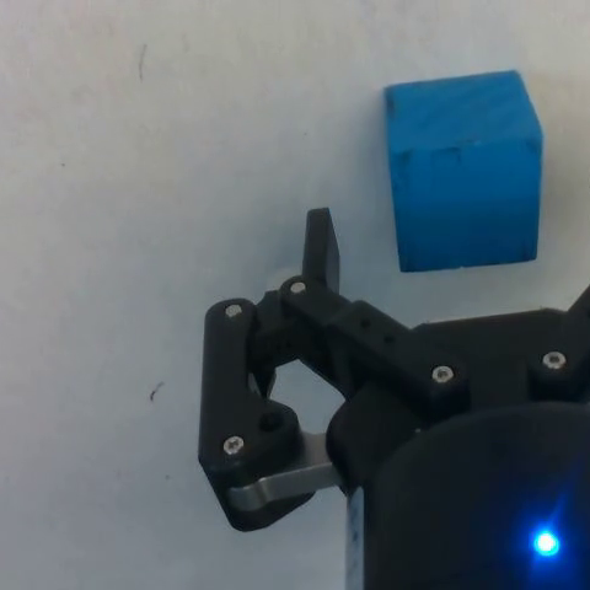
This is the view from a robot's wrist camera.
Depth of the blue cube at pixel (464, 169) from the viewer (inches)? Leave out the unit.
9.3
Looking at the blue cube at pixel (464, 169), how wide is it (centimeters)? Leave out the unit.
4.7
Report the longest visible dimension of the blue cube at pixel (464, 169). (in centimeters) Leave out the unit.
6.6
